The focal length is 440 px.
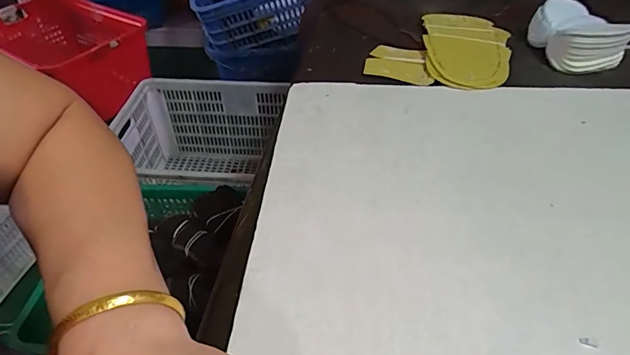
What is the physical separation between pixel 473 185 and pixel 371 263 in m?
0.12

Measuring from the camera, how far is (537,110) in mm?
457

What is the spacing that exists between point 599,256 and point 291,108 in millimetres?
300

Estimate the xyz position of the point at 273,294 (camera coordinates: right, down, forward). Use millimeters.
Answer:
(-28, 80, 296)

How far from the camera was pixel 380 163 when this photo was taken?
15.44 inches

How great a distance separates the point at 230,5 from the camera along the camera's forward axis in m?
1.46

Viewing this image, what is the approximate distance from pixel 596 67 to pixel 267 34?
117.9 centimetres

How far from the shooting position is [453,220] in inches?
13.62

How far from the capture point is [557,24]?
54.2cm

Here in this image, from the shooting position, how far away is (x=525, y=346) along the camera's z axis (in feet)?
0.89

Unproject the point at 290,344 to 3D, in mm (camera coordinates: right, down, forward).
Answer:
(-15, 104, 271)

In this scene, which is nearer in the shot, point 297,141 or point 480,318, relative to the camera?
point 480,318

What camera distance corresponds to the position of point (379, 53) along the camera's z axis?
0.54m

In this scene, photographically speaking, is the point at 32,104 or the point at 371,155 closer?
the point at 32,104

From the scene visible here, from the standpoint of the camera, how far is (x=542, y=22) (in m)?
0.55

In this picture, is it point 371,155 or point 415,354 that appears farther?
point 371,155

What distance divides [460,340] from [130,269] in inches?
8.06

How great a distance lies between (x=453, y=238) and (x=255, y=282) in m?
0.15

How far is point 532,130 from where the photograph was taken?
424 millimetres

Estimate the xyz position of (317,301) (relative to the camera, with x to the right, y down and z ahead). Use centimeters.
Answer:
(0.2, 8.4, 29.5)

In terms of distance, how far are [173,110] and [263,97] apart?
0.31 m

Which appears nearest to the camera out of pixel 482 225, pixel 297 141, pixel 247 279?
pixel 247 279

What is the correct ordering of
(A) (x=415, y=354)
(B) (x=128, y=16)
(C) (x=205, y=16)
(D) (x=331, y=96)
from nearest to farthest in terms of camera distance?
1. (A) (x=415, y=354)
2. (D) (x=331, y=96)
3. (C) (x=205, y=16)
4. (B) (x=128, y=16)
